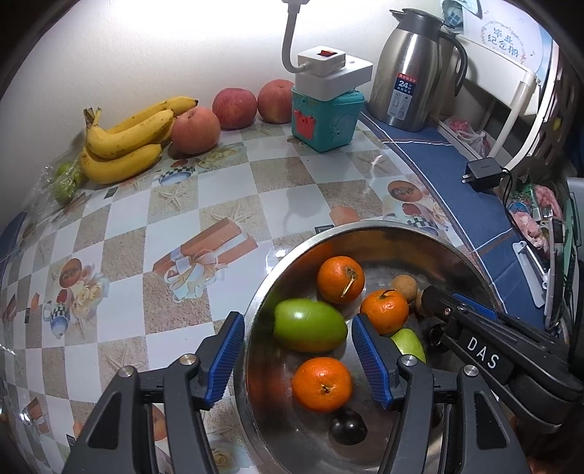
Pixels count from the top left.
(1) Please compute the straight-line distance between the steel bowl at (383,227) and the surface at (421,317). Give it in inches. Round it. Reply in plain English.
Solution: The estimated distance from the surface at (421,317) to the steel bowl at (383,227) is 4 inches.
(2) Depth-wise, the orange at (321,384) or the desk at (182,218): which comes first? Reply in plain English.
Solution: The nearer to the camera, of the orange at (321,384) and the desk at (182,218), is the orange.
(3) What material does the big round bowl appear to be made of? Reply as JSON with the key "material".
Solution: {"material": "metal"}
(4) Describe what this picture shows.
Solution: A black two-fingered gripper reaches into a shiny bowl of mixed fruit on a table with a checked, seaside-patterned covering, with bananas, more round fruit and a metal jug behind it.
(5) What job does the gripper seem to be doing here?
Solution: It seems to be picking up fruit from, or placing fruit into, the bowl.
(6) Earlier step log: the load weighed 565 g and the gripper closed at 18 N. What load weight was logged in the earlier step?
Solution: The logged load weight was 565 g.
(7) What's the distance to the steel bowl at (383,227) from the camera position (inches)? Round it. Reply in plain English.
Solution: Relative to the camera, the steel bowl at (383,227) sits at a depth of 7 inches.
